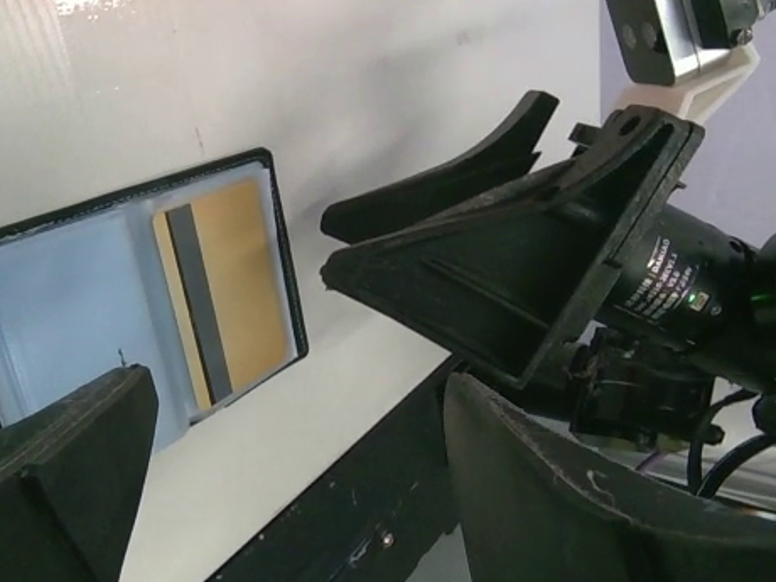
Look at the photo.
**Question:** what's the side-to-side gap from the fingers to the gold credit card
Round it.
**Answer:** That's 4 cm left.

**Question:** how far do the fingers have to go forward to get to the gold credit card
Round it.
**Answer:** The gold credit card is 11 cm ahead.

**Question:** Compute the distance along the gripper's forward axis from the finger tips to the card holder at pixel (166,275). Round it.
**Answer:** About 9 cm, forward only.

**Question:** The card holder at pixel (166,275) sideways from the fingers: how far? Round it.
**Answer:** 5 cm left, more or less.

